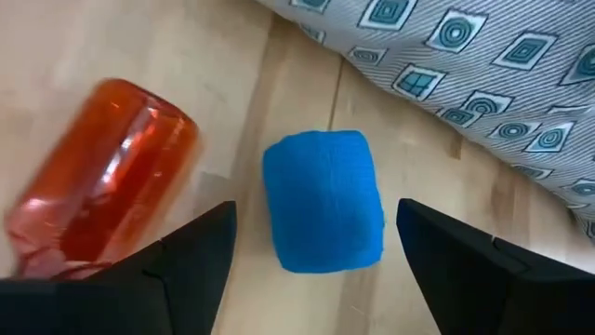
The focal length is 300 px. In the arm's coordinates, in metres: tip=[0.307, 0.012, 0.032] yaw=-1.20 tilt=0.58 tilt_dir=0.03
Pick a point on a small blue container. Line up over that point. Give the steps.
Small blue container: at (323, 201)
Spot straight below the gripper: (322, 217)
Offset right in the picture ~ 0.000 m
Offset up in the picture ~ 0.006 m
Picture right, in the arm's axes = (cos(yaw), sin(yaw)) = (cos(-1.20), sin(-1.20)) = (0.362, -0.932)
Picture up, in the arm's axes = (-sin(yaw), cos(yaw)) = (0.932, 0.362)
Move = offset right * picture right + offset up * picture up = 0.000 * (0.362, -0.932) + 0.006 * (0.932, 0.362) = (0.006, 0.002) m
Goal = tip + move = (0.307, 0.012) + (0.006, 0.002) = (0.313, 0.014) m
Length of the move = sqrt(0.006**2 + 0.002**2) = 0.006 m
Lined up before the move (within 0.02 m)? 0.006 < 0.02, so yes
